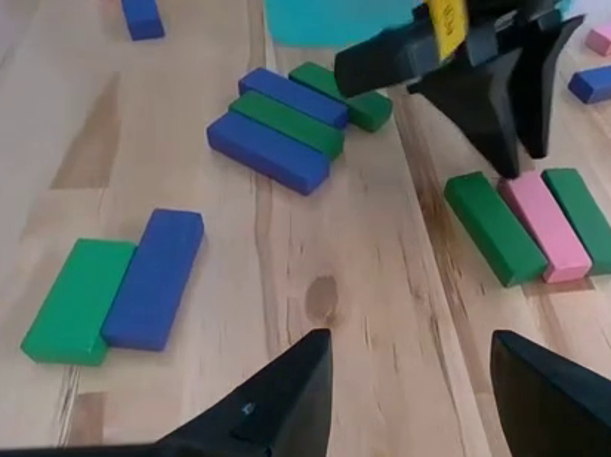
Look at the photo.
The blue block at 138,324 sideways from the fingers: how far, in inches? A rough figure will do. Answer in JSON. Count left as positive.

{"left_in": 5}

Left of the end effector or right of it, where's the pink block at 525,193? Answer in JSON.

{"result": "right"}

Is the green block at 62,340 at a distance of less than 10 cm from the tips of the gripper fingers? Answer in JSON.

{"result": false}

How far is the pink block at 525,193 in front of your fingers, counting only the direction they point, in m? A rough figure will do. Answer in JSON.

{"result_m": 0.19}

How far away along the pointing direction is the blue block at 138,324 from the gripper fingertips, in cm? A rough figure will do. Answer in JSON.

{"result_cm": 9}

